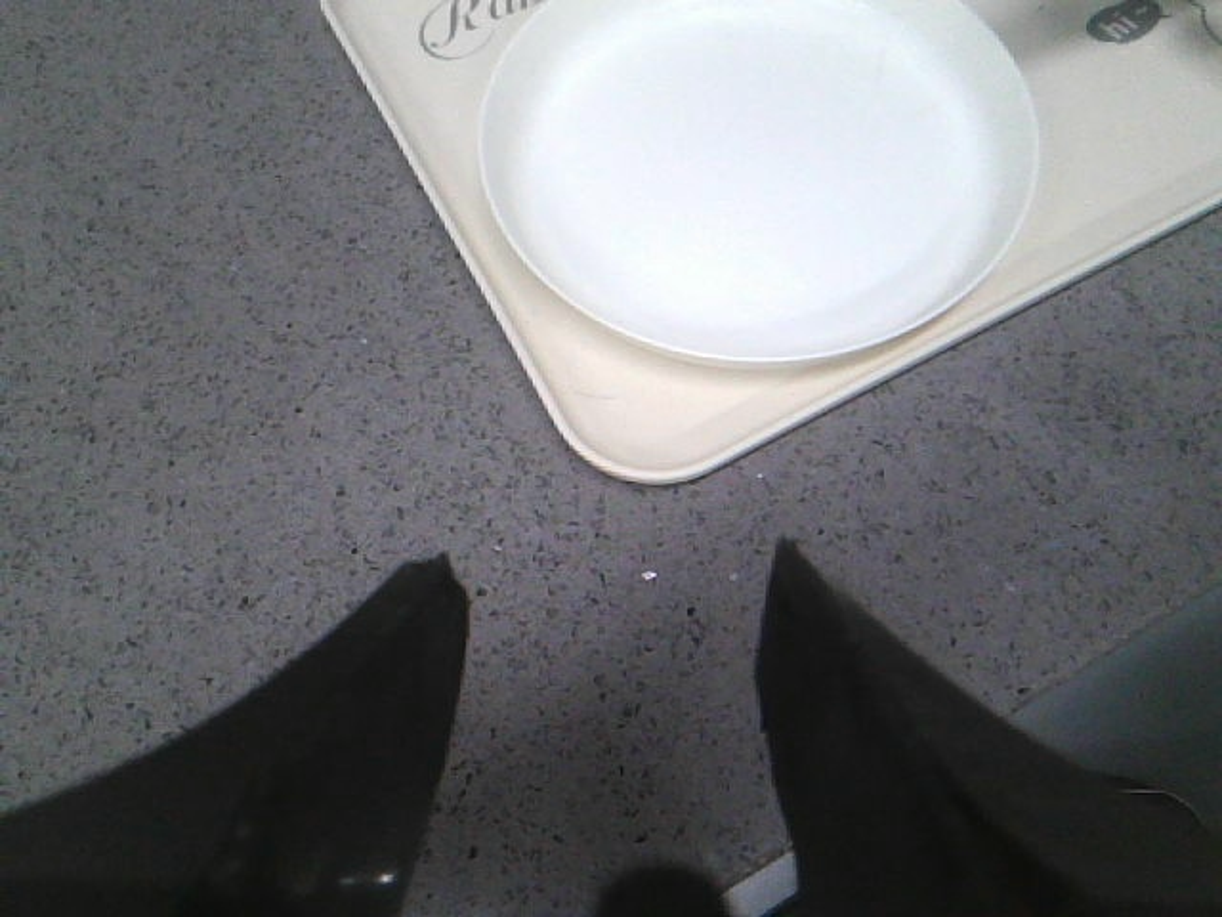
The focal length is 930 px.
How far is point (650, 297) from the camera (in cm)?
30.8
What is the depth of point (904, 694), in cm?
8.7
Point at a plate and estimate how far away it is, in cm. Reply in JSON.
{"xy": [766, 182], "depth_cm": 32.6}
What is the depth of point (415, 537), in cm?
27.8
